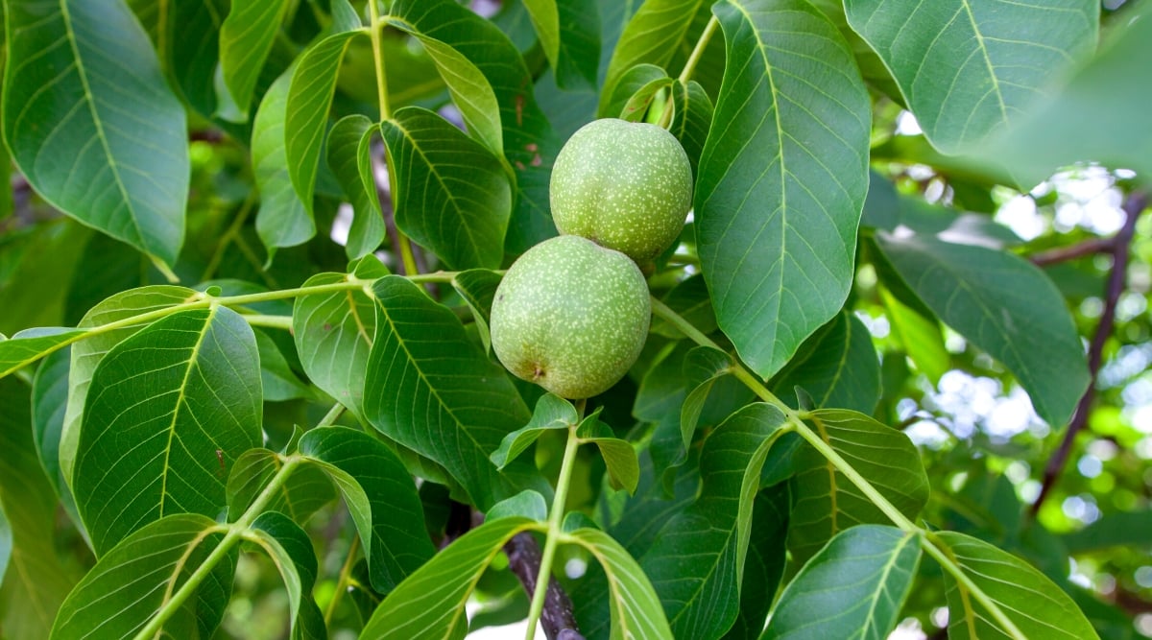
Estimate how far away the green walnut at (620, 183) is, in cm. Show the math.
Edge pixels: (640, 122), (640, 266)
Actual size ≈ 4.3 cm
Size in the image = 266 − 122 = 144 px
Focal length ≈ 1870 px
Depth = focal length × actual size ÷ size in the image = 1870 × 4.3 ÷ 144 = 55.8 cm
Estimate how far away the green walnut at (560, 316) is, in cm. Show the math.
Edge pixels: (570, 234), (570, 399)
Actual size ≈ 4.7 cm
Size in the image = 399 − 234 = 165 px
Depth = focal length × actual size ÷ size in the image = 1870 × 4.7 ÷ 165 = 53.3 cm
